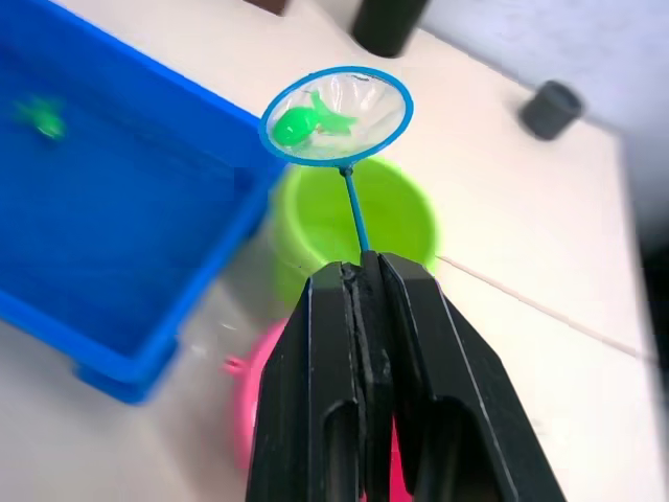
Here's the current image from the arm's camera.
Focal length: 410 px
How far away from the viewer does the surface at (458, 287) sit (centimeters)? 39.0cm or so.
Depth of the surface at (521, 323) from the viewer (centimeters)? Looks like 39.5cm.
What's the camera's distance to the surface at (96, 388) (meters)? Estimated at 0.230m.
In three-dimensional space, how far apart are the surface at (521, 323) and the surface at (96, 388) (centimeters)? Close to 35.7cm.
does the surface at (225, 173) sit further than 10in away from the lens yes
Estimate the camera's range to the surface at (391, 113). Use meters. Roughly 0.205m from the viewpoint.
